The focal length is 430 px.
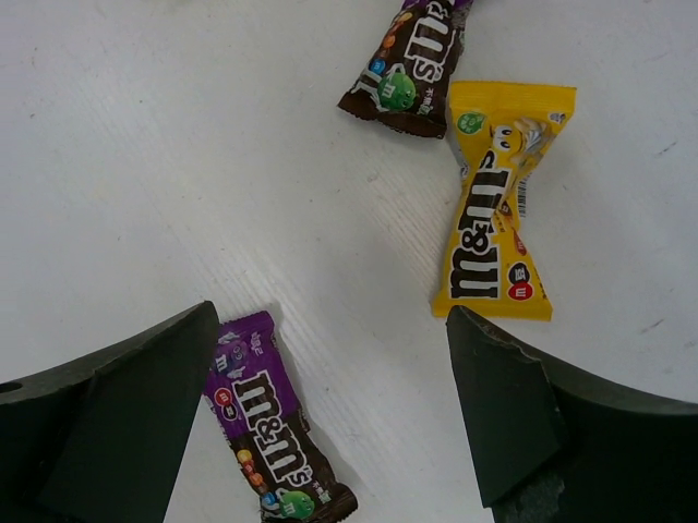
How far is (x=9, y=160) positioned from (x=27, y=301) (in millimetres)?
91

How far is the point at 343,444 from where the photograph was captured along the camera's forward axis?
265 millimetres

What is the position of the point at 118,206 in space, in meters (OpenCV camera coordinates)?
(-0.146, -0.039, 0.267)

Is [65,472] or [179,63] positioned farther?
[179,63]

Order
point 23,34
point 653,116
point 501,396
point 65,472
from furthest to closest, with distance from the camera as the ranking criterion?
point 23,34 → point 653,116 → point 501,396 → point 65,472

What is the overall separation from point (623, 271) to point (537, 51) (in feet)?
0.454

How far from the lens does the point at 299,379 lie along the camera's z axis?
0.869ft

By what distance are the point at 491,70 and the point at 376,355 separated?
0.183m

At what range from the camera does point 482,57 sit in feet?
0.815

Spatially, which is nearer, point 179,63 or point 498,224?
point 498,224

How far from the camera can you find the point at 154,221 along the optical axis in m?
0.266

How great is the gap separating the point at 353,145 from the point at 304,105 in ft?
0.126

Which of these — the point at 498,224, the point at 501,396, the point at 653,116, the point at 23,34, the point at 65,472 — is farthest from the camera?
the point at 23,34

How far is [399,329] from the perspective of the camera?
25.9 cm

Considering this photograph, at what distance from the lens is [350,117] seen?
255 mm

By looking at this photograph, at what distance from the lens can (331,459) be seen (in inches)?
10.47

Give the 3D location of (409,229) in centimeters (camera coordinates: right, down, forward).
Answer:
(3.6, -2.3, 25.6)

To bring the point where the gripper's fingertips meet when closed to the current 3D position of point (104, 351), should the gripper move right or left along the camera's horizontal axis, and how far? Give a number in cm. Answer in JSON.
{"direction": "left", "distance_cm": 5.2}

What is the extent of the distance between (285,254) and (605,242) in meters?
0.190

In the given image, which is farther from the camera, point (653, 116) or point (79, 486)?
point (653, 116)

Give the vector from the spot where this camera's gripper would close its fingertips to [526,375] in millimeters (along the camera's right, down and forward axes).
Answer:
(42, 5, -63)

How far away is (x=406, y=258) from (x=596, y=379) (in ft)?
0.574

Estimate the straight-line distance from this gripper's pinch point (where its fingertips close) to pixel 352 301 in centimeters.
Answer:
11.1

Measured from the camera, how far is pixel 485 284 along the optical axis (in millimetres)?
229

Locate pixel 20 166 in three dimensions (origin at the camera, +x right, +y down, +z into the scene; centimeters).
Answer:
(-21.1, -6.5, 27.0)

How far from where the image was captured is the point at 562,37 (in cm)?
24.5

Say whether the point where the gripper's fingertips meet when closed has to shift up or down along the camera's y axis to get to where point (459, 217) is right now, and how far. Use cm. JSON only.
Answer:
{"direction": "up", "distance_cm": 4.4}
